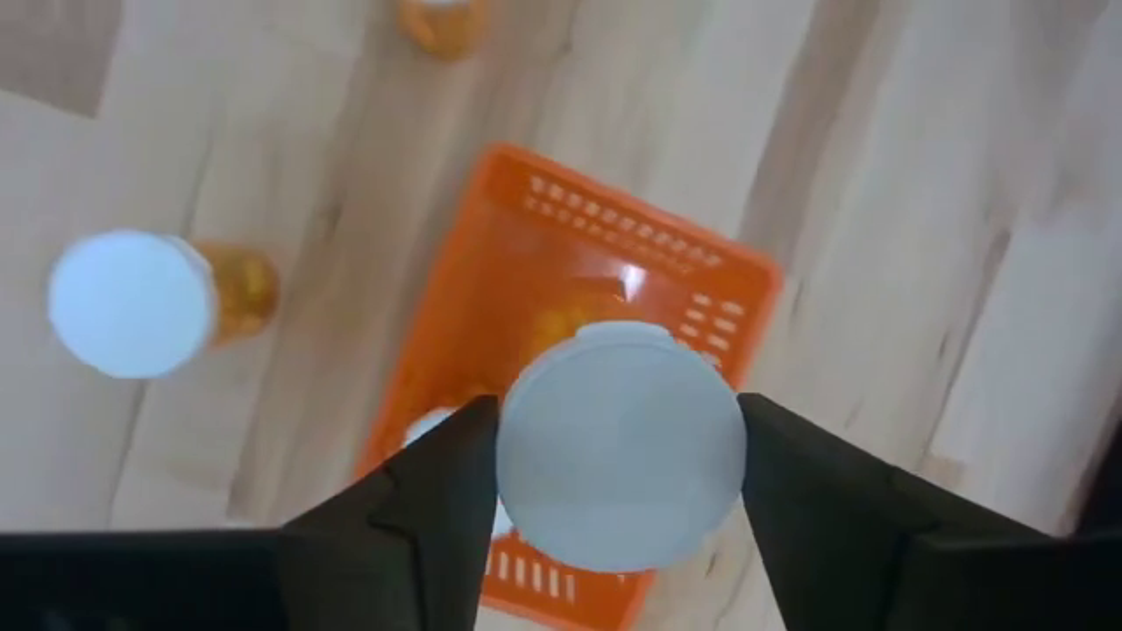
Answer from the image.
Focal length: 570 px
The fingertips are 14.3 cm off the work surface.
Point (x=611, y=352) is 15.5 cm above the work surface.
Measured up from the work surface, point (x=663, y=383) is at 15.6 cm.
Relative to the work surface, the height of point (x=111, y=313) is 6.6 cm.
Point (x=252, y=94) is 0.0 cm above the work surface.
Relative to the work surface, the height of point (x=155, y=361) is 6.6 cm.
